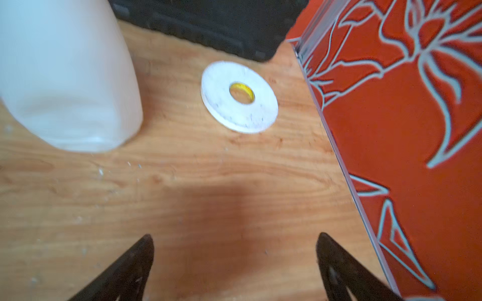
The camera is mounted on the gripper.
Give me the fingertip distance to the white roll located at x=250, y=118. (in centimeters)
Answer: 16.5cm
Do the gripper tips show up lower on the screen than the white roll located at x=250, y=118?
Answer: yes
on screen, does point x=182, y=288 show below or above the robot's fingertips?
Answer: below
